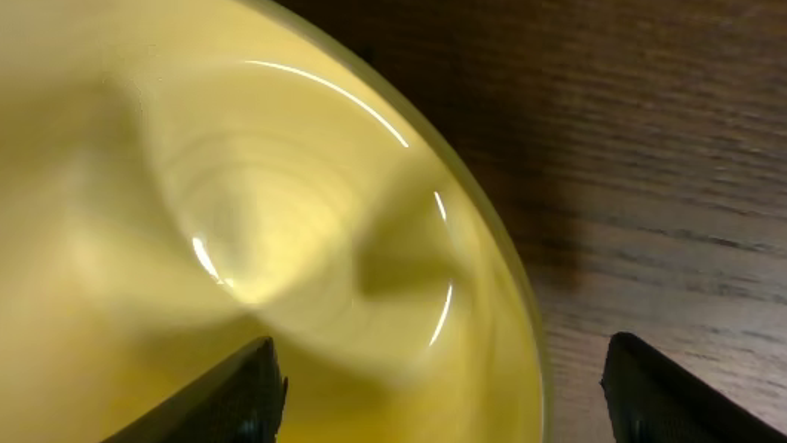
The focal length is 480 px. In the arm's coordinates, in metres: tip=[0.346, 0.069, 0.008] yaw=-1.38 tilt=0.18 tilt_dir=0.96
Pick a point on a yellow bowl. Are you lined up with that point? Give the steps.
Yellow bowl: pixel (227, 198)
Where the gripper would land: (451, 328)
Error right in the picture ≈ -0.050 m
Error up in the picture ≈ 0.026 m
Picture right, in the arm's axes = (cos(yaw), sin(yaw)) = (cos(-1.38), sin(-1.38)) = (0.190, -0.982)
Picture up, in the arm's axes = (-sin(yaw), cos(yaw)) = (0.982, 0.190)
Move = error right * picture right + error up * picture up = -0.050 * (0.190, -0.982) + 0.026 * (0.982, 0.190) = (0.016, 0.054) m
Target = tip + move = (0.346, 0.069) + (0.016, 0.054) = (0.362, 0.123) m
Length of the move = sqrt(0.016^2 + 0.054^2) = 0.056 m
Lined up (within 0.02 m)? 0.056 >= 0.02, so no
